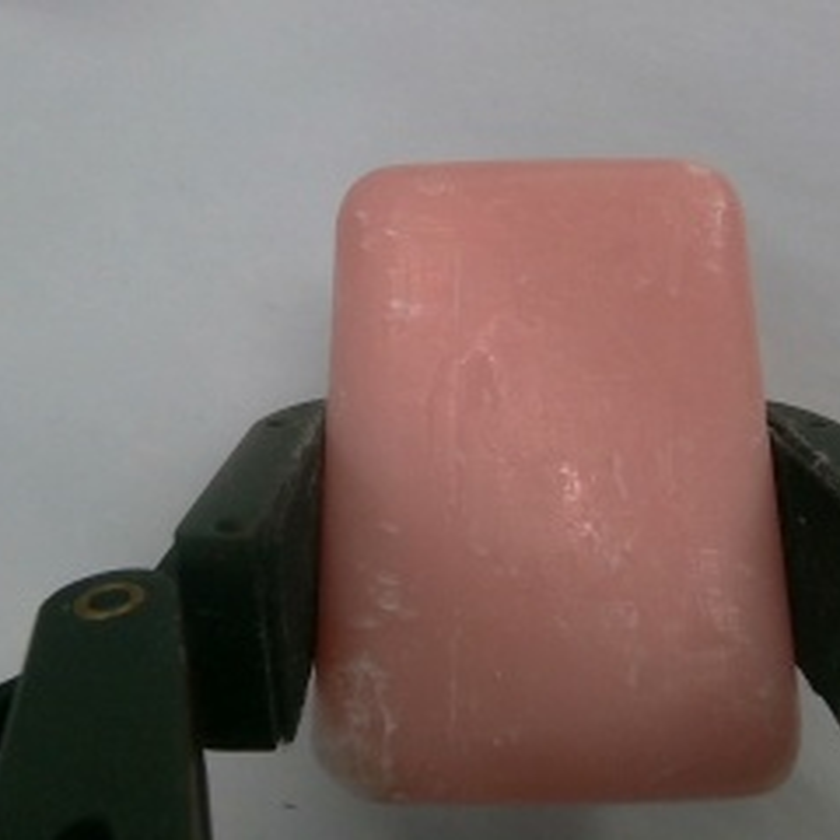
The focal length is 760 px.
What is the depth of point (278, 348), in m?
0.134
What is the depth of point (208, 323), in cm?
13.6
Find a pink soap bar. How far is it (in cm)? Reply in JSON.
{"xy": [554, 666], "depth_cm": 7.3}
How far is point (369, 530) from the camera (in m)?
0.076
